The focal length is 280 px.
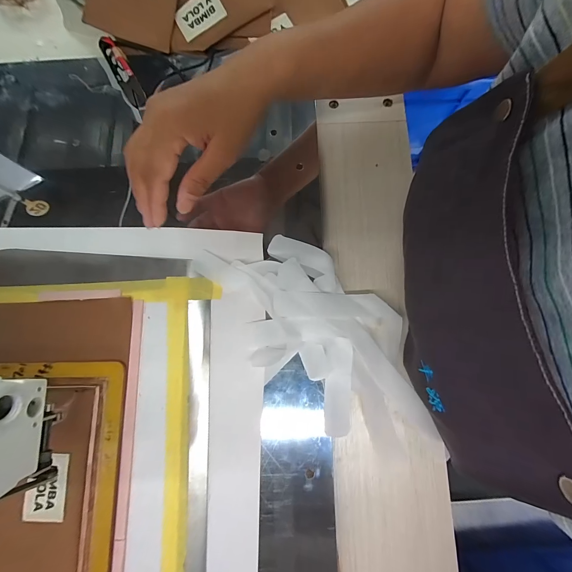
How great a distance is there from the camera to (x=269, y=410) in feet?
0.898

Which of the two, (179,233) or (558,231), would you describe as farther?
(179,233)

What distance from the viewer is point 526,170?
169 mm

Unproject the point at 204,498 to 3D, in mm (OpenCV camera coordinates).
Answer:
(-78, 203, 266)

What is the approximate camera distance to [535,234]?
0.165 metres

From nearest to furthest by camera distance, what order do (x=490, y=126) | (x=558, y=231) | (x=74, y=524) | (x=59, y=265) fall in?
(x=558, y=231) → (x=490, y=126) → (x=74, y=524) → (x=59, y=265)

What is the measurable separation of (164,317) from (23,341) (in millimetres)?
153

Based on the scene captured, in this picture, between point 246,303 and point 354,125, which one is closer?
point 246,303

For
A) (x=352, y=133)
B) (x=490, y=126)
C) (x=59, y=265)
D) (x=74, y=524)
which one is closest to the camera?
(x=490, y=126)

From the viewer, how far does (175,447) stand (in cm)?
27.0

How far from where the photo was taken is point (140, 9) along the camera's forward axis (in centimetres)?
34.7

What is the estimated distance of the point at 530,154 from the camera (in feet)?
0.544

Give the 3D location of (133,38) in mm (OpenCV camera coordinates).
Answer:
(-193, -314, 353)

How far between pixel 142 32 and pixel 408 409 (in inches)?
21.24

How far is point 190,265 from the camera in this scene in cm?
30.4

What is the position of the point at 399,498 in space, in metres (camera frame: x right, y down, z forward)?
(0.111, 0.207, 0.272)

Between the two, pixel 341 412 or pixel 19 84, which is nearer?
pixel 341 412

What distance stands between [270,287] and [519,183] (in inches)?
7.99

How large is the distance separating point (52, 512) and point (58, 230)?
11.16 inches

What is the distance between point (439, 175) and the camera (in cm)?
21.4

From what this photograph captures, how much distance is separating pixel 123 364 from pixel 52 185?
1.045m

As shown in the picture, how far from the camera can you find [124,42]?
0.364 meters

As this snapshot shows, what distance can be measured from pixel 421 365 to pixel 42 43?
0.632 meters
